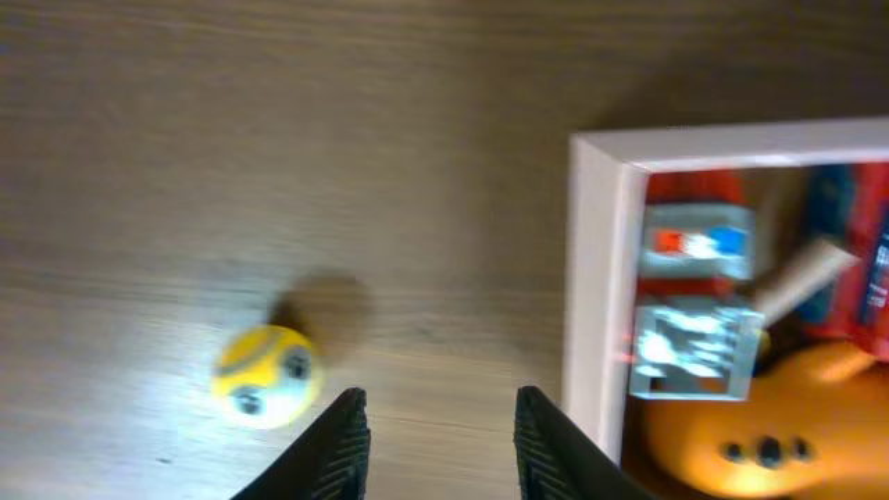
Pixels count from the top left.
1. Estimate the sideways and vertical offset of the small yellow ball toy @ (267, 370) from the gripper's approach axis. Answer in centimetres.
Aligning the claw with the small yellow ball toy @ (267, 370) in gripper coordinates takes 9.6 cm left and 9.3 cm down.
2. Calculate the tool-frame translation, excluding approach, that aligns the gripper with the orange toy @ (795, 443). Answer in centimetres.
The in-plane displacement from the gripper axis to the orange toy @ (795, 443) amounts to 15.7 cm right and 9.3 cm down.
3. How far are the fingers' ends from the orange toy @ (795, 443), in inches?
Something like 7.7 in.
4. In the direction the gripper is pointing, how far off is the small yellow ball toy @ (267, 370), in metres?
About 0.119 m along the axis.
